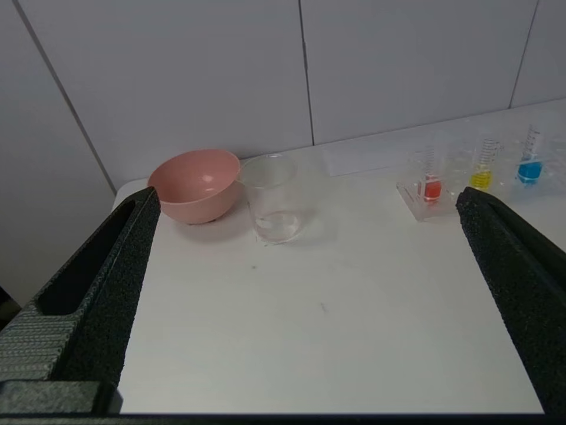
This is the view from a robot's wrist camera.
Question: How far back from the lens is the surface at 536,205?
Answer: roughly 20.7 in

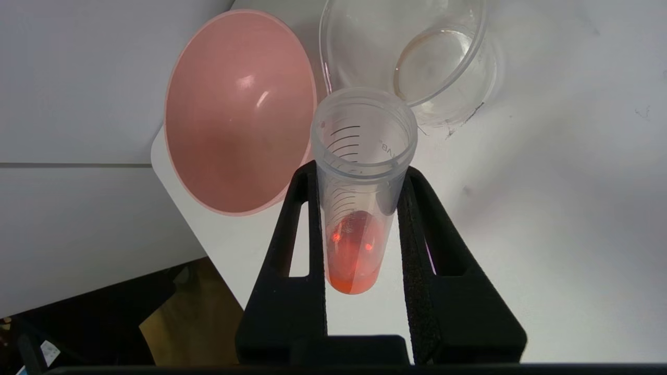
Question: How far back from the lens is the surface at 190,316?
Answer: roughly 60.1 in

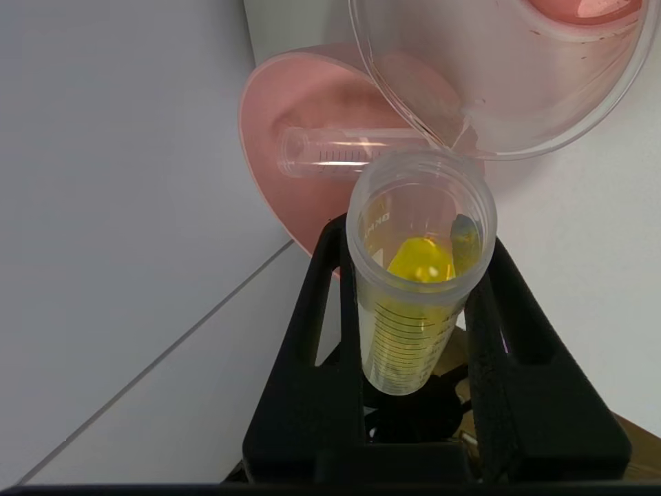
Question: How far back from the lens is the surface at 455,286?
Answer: roughly 3.8 in

